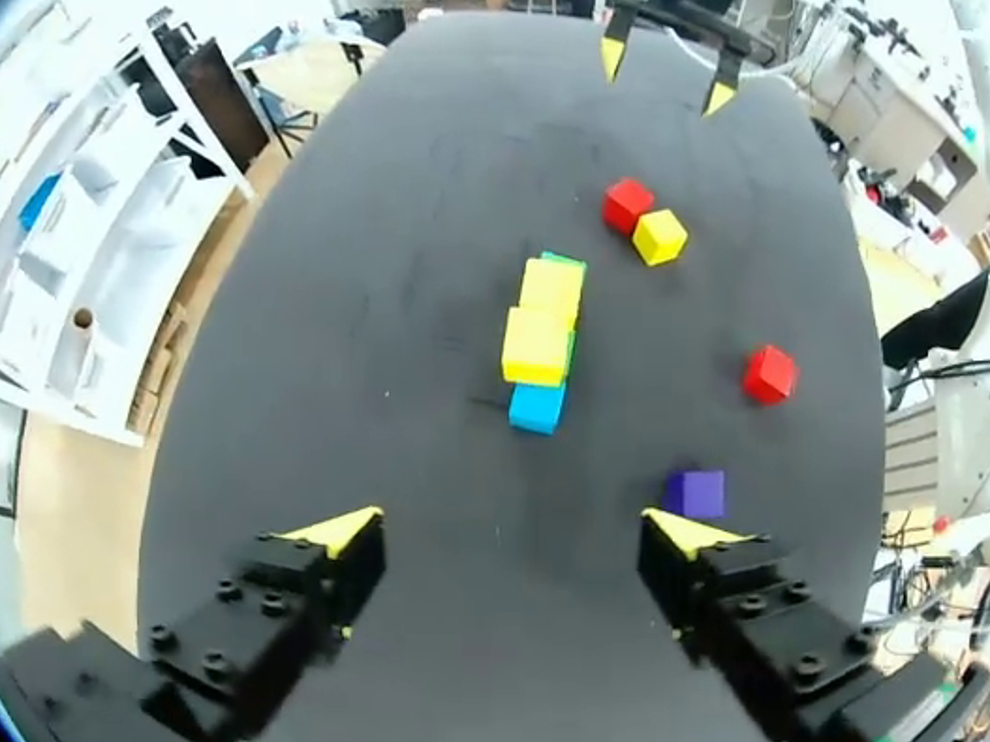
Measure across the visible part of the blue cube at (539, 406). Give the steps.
Real size ~ 3.0 cm
Opposite edges: (512, 401), (560, 410)
Apparent size = sqrt((560 - 512)**2 + (410 - 401)**2) = 49 px
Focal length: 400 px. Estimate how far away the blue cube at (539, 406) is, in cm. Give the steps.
Distance = focal length * real size / apparent size = 400 * 3.0 / 49 = 24.5 cm
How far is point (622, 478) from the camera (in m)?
0.255
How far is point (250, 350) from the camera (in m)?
0.293
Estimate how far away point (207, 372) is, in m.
0.287
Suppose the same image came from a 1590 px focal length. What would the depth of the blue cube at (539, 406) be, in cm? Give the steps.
Distance = focal length * real size / apparent size = 1590 * 3.0 / 49 = 97.3 cm
